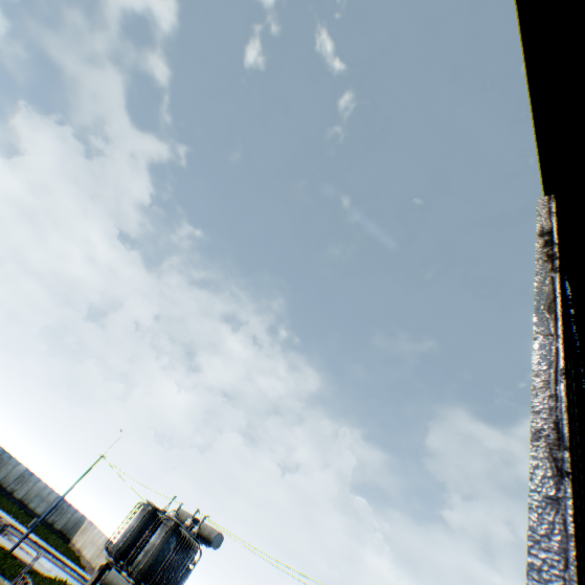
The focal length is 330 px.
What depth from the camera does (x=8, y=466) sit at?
4500 cm

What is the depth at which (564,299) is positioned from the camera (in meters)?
4.80

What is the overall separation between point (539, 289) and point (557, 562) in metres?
2.54

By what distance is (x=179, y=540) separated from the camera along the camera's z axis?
1746 centimetres

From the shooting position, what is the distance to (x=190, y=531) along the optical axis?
19.0 meters

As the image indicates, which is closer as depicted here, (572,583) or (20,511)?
(572,583)

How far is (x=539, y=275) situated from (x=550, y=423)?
1923mm

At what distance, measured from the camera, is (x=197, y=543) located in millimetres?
18448

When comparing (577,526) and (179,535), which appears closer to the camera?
(577,526)

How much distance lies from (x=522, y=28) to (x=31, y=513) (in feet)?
213

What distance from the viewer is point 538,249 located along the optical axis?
403 centimetres

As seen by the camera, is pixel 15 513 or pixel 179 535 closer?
pixel 179 535

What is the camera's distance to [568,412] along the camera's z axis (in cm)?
339

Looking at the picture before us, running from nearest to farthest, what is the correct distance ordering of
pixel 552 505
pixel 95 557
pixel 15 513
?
pixel 552 505 → pixel 15 513 → pixel 95 557

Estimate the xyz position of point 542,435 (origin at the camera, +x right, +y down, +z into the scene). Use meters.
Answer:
(1.76, 1.00, 2.35)

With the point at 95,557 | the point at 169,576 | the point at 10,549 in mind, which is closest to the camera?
the point at 169,576

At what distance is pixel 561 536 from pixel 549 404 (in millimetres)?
903

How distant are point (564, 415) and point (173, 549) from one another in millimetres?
20403

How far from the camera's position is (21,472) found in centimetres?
4588

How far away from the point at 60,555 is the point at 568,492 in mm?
52672

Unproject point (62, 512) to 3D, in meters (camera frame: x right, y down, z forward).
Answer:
(-31.92, 30.36, 48.88)

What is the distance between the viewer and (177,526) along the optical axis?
18047 millimetres

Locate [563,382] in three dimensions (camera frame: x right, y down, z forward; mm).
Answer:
(2114, 688, 2581)
